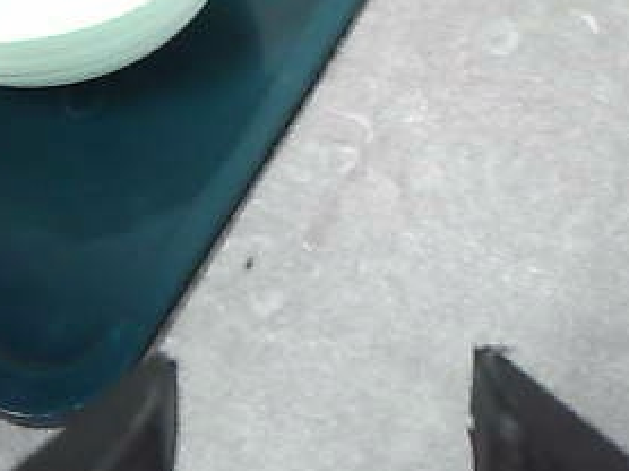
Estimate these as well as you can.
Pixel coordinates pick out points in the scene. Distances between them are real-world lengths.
distance from the point at column 397, row 161 to the point at column 507, row 35 is roughly 2.5 inches
The z-distance from the camera to the point at column 507, row 35 is 13.4 inches.
Taking depth into account, the point at column 474, row 7 and the point at column 216, row 469 are 6.9 inches apart.
The distance between the camera and the point at column 474, row 7 comes out to 13.7 inches.
Between the point at column 152, row 329 and the point at column 575, row 422, the lens is nearest to the point at column 575, row 422.
The camera sees the point at column 107, row 349 at a depth of 11.1 inches.
